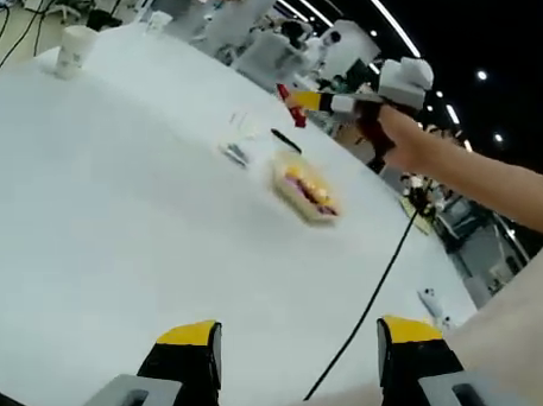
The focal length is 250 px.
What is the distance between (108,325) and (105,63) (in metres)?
0.53

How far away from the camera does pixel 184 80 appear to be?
0.61m

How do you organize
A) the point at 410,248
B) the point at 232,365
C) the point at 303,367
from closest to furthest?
1. the point at 232,365
2. the point at 303,367
3. the point at 410,248

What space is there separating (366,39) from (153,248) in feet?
19.57

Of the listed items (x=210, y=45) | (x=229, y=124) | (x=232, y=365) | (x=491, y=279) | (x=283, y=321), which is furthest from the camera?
(x=491, y=279)

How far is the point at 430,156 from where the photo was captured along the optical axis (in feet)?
0.91

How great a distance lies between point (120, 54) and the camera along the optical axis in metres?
0.48

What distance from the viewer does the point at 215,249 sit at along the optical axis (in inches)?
12.26

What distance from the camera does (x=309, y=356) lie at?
27.6 centimetres

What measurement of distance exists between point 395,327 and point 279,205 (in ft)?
1.32

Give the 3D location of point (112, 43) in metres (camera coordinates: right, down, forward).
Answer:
(-0.450, -0.431, 0.484)

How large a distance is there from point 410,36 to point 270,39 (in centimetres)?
339.0

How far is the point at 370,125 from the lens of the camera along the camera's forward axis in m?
0.33

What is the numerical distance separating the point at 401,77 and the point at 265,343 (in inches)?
15.05

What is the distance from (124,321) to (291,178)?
17.67 inches

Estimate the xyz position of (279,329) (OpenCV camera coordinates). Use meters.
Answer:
(0.008, 0.156, 0.284)

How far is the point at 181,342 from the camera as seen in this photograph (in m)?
0.09

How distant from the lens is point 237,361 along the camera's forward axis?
22.0 centimetres

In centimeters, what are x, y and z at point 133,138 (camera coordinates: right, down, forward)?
(-21.5, -9.8, 33.9)

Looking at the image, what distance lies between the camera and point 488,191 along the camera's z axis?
0.24 m

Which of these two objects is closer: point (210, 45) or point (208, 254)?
point (208, 254)

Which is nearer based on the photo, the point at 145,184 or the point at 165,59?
the point at 145,184

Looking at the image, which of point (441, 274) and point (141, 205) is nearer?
point (141, 205)
